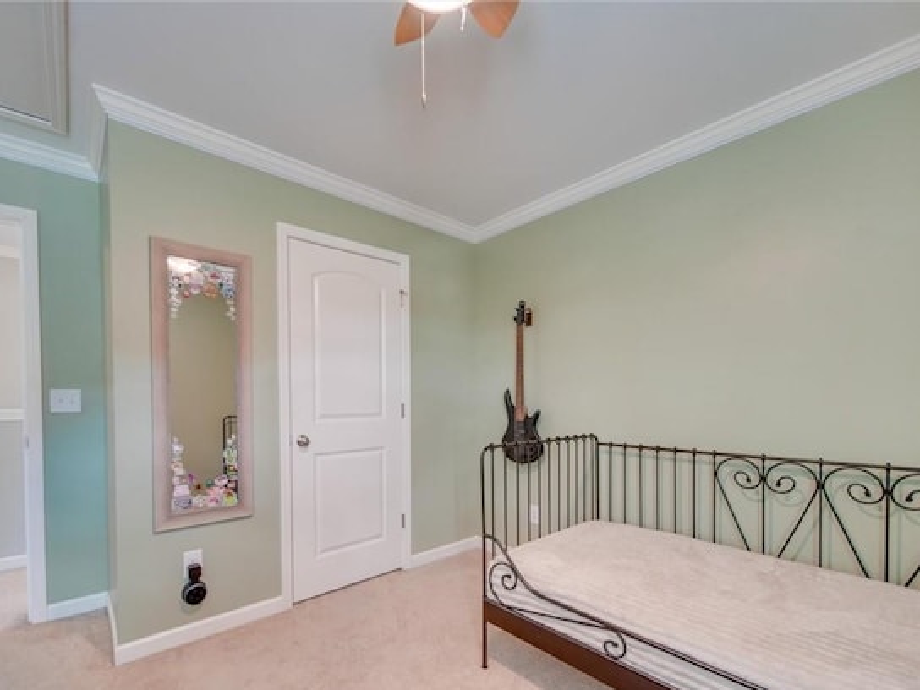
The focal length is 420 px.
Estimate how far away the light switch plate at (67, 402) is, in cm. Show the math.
Endpoints: (49, 401), (82, 401)
True span: about 18.0 cm
Apparent span = 82 - 49 = 33 px
Distance from the camera = focal length * true span / apparent span = 420 * 18.0 / 33 = 229.1 cm
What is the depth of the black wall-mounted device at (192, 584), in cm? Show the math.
Endpoints: (194, 563), (194, 606)
True span: about 20.3 cm
Apparent span = 606 - 563 = 43 px
Distance from the camera = focal length * true span / apparent span = 420 * 20.3 / 43 = 198.3 cm
